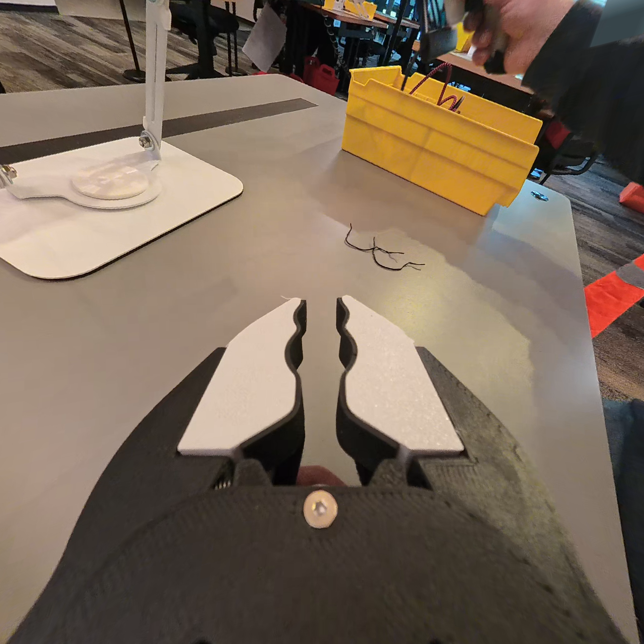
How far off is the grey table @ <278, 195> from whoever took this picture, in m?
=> It's 0.337m away.
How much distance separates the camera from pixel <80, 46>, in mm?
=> Around 2544mm.
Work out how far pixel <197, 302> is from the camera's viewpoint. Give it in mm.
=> Around 213mm.
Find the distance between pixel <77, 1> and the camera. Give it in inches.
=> I'd estimate 125.6in.
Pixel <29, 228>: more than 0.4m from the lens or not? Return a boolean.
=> False
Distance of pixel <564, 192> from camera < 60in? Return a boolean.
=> False
